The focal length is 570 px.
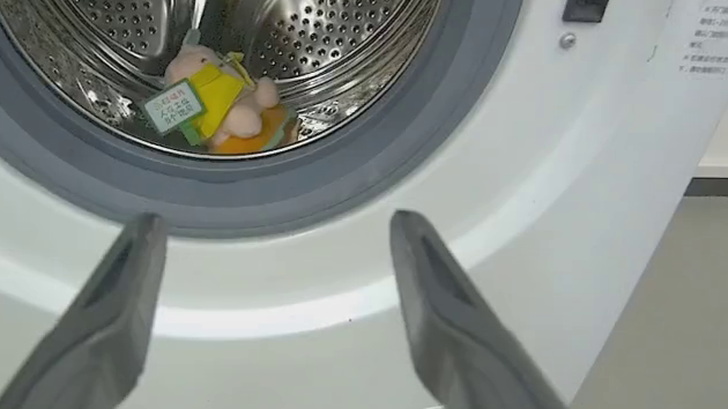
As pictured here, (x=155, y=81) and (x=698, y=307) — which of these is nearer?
(x=155, y=81)

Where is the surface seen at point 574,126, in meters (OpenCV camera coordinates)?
(0.129, -0.048, 0.366)

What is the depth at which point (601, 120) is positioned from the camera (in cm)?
35.6

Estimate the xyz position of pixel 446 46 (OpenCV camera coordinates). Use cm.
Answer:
(4.8, -9.3, 34.1)

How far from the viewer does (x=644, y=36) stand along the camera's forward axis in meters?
0.33

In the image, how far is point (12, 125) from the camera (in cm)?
31.6

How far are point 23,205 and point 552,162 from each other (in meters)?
0.35

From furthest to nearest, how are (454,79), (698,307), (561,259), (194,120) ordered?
1. (698,307)
2. (194,120)
3. (561,259)
4. (454,79)

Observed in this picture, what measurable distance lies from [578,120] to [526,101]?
3.6 centimetres

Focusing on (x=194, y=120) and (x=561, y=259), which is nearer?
(x=561, y=259)

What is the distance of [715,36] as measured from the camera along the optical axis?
0.33 m

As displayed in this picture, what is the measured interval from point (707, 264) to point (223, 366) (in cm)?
81.5

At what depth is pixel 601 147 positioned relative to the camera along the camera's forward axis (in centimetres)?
35.9

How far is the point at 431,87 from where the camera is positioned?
0.35 meters

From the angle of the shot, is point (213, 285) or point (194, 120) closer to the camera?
point (213, 285)

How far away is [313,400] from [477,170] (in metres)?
0.24

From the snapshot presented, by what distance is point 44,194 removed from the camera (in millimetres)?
348

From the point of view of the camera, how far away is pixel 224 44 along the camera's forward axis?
0.58 metres

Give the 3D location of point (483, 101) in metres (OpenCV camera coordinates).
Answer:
(0.071, -0.062, 0.353)

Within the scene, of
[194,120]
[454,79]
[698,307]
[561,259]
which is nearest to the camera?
[454,79]

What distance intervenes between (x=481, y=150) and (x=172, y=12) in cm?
35.3

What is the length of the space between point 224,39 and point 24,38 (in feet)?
0.74

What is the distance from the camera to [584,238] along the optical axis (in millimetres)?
402
